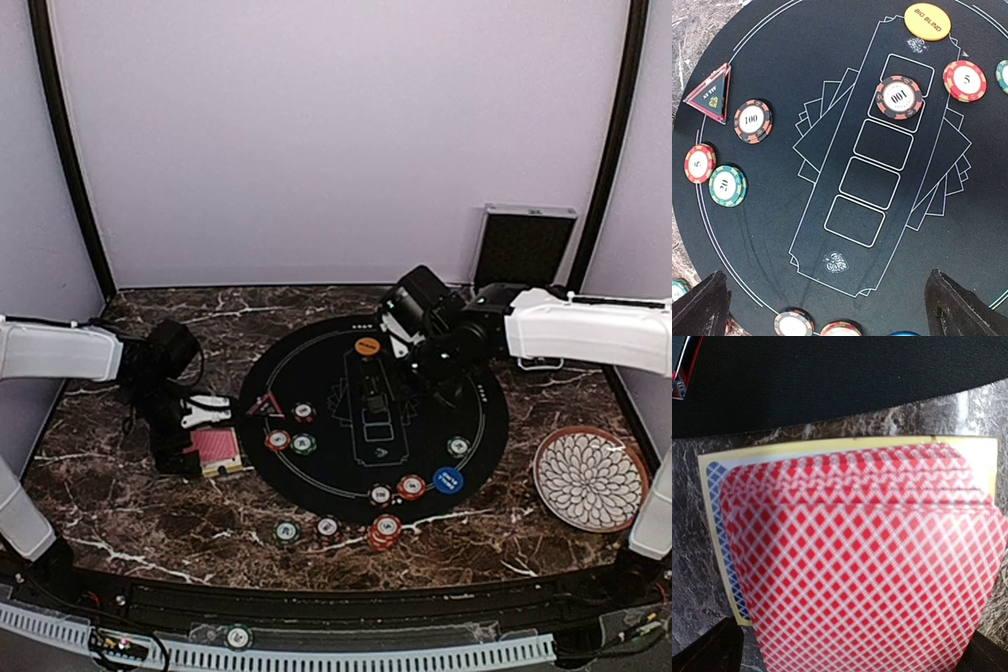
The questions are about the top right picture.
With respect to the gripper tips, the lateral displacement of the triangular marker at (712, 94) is 125 mm to the left.
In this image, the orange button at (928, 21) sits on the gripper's right.
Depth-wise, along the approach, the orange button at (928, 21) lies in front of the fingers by 181 mm.
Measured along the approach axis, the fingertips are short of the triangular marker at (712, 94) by 183 mm.
